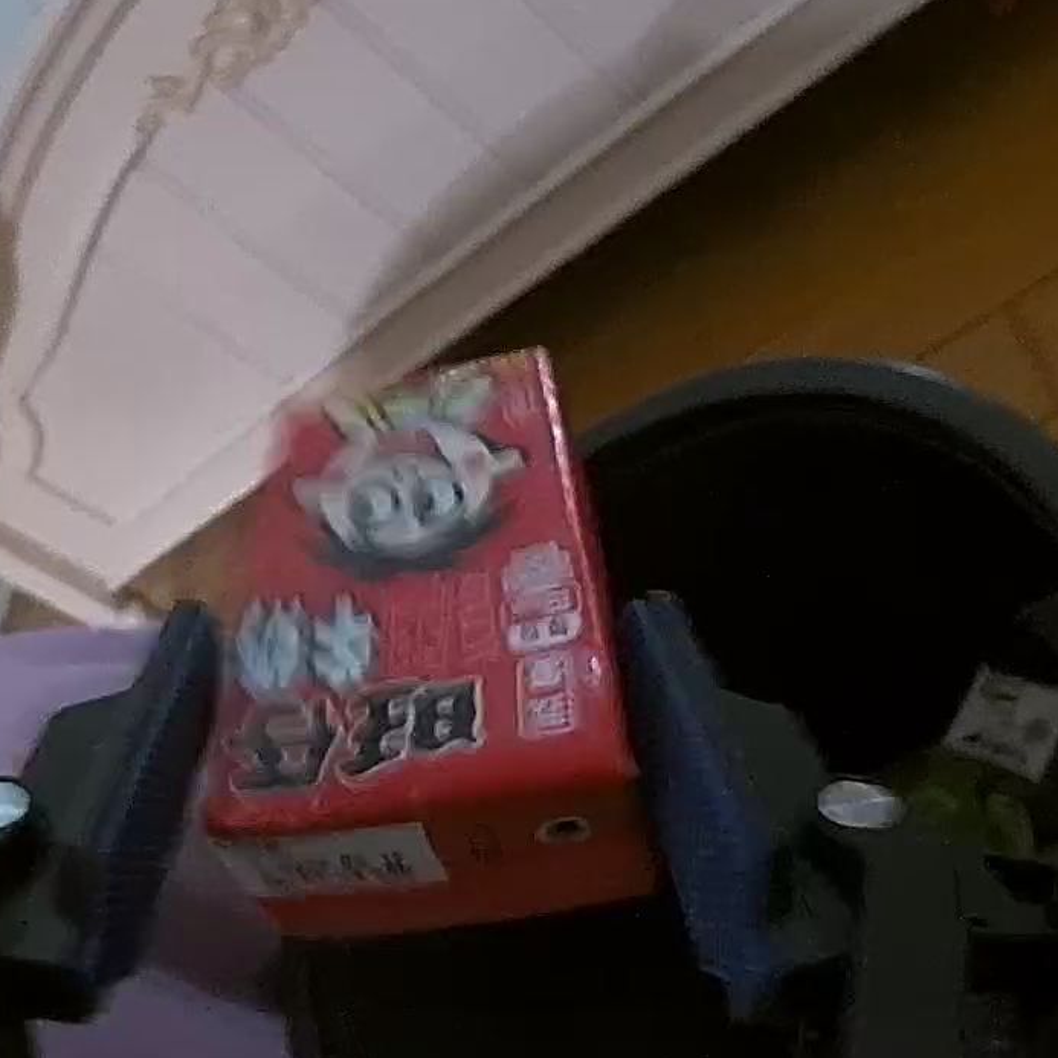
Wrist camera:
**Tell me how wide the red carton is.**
The real-world width of the red carton is close to 4.8 cm.

